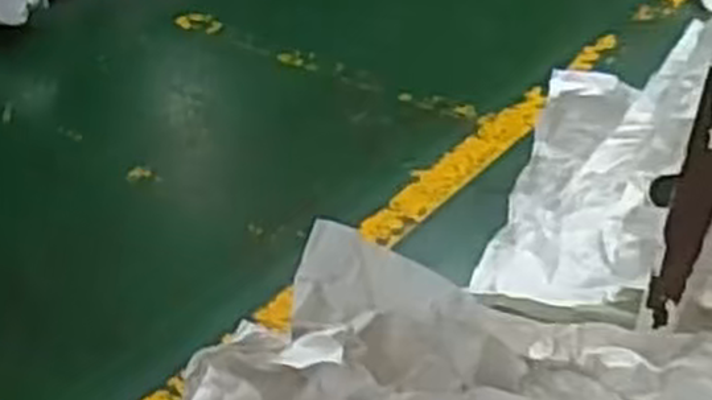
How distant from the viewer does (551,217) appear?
811mm

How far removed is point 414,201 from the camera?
3.053 ft

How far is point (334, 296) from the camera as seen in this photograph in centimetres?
55.0

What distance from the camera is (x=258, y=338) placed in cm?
51.1

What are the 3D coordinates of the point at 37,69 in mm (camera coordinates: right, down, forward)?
(-370, -154, 1148)

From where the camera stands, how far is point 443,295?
0.550m

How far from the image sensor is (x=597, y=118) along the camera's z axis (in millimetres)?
862

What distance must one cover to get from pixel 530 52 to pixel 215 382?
2.918ft

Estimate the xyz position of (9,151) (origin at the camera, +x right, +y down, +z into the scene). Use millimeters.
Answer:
(-407, -58, 1157)

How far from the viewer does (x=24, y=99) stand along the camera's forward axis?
1.138 metres

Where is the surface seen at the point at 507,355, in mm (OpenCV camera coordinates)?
(79, 84, 575)

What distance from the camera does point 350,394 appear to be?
1.773ft

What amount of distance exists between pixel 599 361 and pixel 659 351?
0.031 meters

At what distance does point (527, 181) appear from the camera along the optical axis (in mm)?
841
